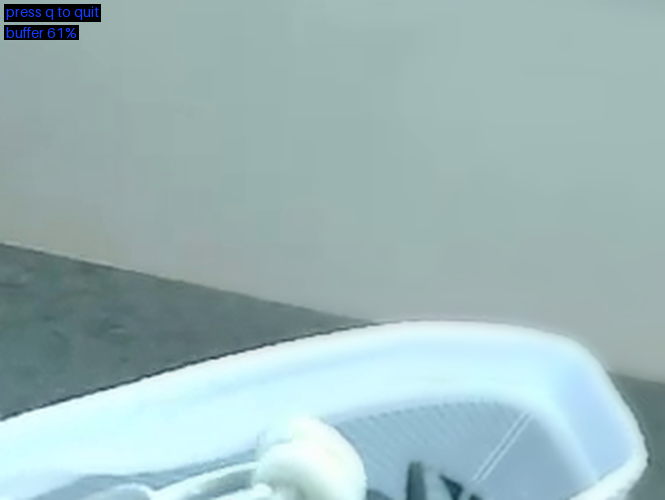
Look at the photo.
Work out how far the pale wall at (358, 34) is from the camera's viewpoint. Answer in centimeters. 53.8 cm
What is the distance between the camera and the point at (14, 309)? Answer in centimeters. 59.4 cm
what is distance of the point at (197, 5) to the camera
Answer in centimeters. 54.3 cm
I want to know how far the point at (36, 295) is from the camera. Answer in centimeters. 60.9 cm
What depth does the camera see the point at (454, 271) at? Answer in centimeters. 58.6 cm
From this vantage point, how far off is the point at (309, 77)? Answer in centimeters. 55.1 cm
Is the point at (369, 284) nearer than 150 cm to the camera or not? yes
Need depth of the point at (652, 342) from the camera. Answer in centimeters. 58.6 cm
